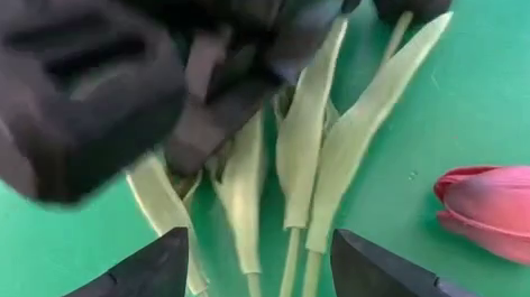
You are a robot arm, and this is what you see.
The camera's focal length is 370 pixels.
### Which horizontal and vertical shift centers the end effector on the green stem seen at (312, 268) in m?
Right: 0.028 metres, down: 0.037 metres

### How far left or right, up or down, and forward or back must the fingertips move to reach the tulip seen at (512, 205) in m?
Right: 0.086 metres, up: 0.007 metres, forward: 0.015 metres

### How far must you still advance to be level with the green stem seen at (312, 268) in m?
0.045 metres

